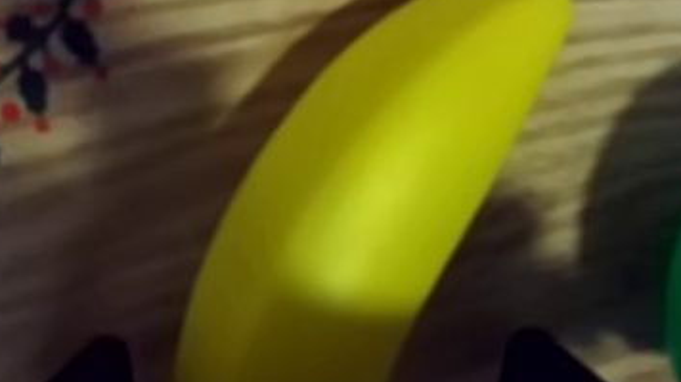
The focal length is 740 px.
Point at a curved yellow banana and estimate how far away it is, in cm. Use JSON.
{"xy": [372, 172], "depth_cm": 9.6}
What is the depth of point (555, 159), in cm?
13.4
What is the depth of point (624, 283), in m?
0.15
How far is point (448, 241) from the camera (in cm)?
10.3
